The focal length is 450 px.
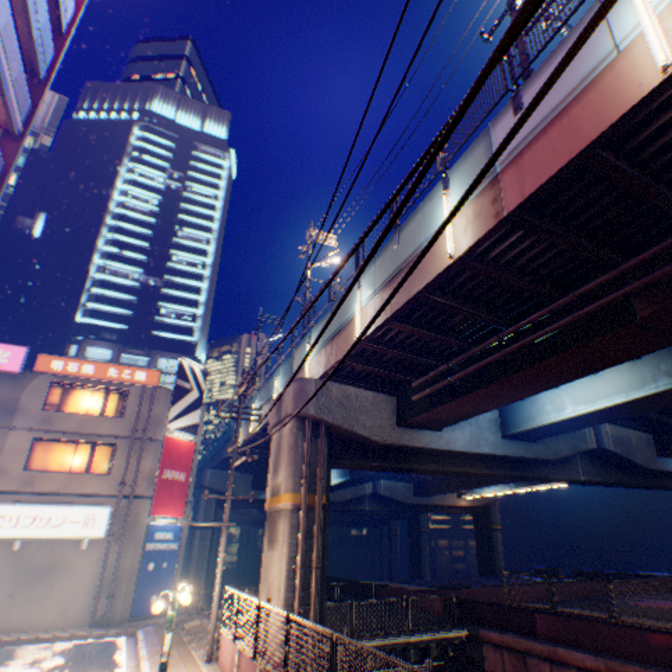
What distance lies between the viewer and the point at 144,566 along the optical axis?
23.8 metres

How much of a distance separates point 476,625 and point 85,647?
15.7m

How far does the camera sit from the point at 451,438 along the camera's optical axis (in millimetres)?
18602

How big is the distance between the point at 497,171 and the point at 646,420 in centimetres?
2138

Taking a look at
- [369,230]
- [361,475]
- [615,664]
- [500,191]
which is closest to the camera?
[369,230]

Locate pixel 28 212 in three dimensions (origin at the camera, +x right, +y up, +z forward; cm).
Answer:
(-3571, 1458, 5635)

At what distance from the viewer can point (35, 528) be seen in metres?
22.3

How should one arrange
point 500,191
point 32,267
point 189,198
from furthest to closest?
point 189,198
point 32,267
point 500,191

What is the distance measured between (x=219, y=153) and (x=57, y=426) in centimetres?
5621

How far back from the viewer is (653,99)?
6.04 m

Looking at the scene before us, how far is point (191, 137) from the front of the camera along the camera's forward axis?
228 feet

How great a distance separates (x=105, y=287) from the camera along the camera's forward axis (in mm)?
56228

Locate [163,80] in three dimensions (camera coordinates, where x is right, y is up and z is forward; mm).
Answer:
(-29426, 44573, 81068)

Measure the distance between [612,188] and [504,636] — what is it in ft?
55.2

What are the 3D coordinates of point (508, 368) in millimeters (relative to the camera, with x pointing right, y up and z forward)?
(5040, -922, 12435)

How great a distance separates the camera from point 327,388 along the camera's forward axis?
17.3 metres

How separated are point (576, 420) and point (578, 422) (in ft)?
0.93

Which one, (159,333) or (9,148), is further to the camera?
(159,333)

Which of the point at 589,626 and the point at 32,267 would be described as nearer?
the point at 589,626

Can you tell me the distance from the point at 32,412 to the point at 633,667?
27360mm

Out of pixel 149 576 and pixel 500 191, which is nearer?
pixel 500 191

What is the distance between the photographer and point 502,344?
12.8 meters

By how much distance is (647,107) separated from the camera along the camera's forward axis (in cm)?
650
